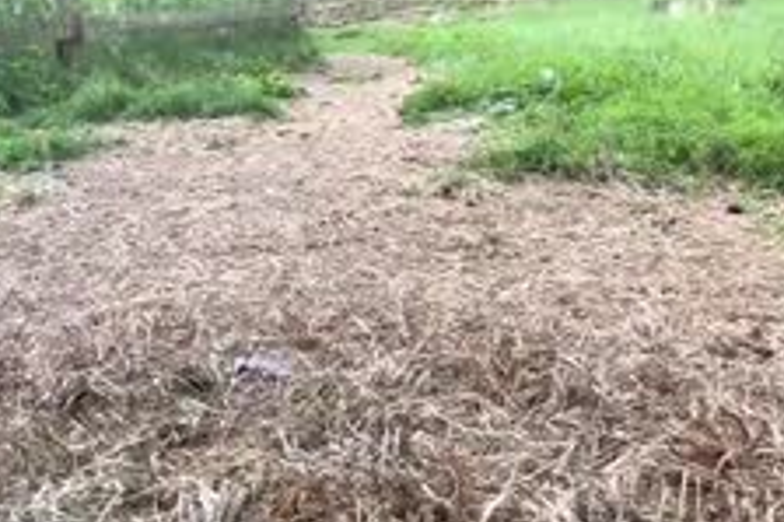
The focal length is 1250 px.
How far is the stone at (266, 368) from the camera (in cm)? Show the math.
Edges: (232, 365), (293, 368)
Physical size ≈ 13.0 cm
Size in pixels = √((293 - 232)² + (368 - 365)²) = 61 px
Depth = focal length × physical size / size in pixels = 1250 × 13.0 / 61 = 266.4 cm
